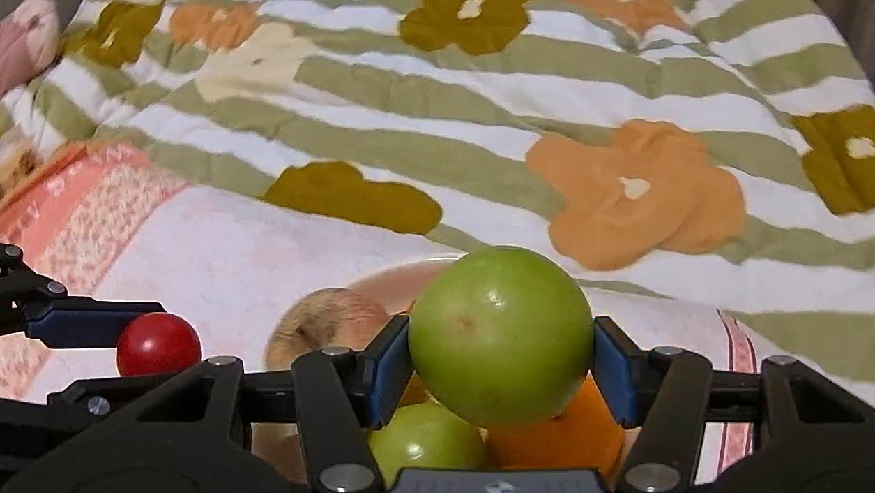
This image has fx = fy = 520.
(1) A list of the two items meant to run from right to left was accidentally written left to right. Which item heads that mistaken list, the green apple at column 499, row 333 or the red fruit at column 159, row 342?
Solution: the red fruit
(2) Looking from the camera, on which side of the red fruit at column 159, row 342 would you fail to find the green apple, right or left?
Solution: left
